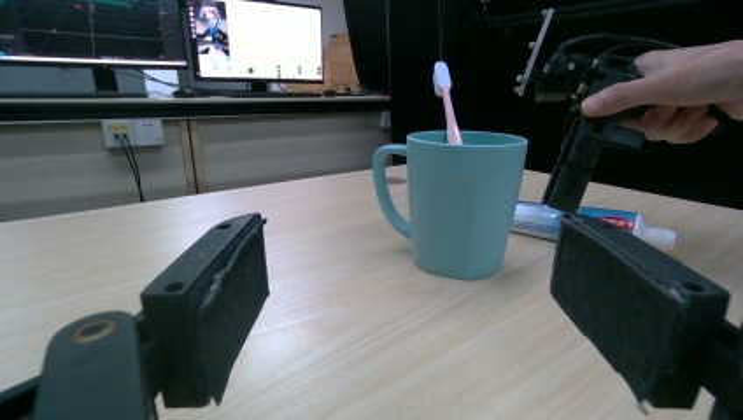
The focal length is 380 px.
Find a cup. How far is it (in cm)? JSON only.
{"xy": [465, 202], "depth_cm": 25.7}
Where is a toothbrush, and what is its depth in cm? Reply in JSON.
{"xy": [447, 100], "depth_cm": 32.3}
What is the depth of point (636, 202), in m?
0.48
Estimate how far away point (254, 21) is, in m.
1.65
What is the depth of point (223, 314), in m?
0.07
